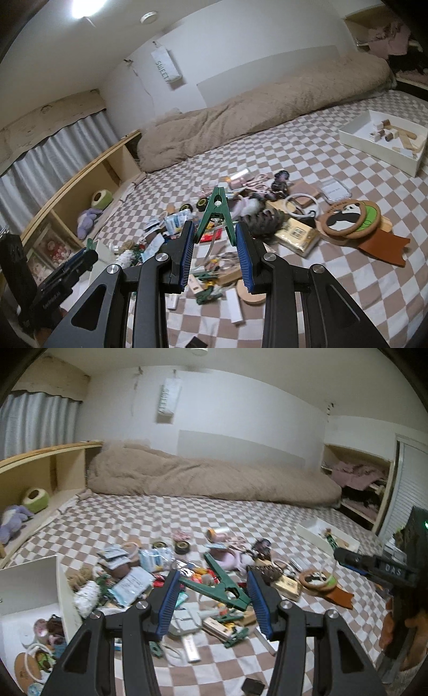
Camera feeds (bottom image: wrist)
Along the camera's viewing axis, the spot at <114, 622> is 6 cm out.
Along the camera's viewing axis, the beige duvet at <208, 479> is 96 cm out.
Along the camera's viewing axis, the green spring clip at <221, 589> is 11 cm out.
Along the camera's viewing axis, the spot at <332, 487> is 107 cm out.
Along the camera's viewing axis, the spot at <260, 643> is 25 cm out.
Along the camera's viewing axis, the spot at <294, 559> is 52 cm out.
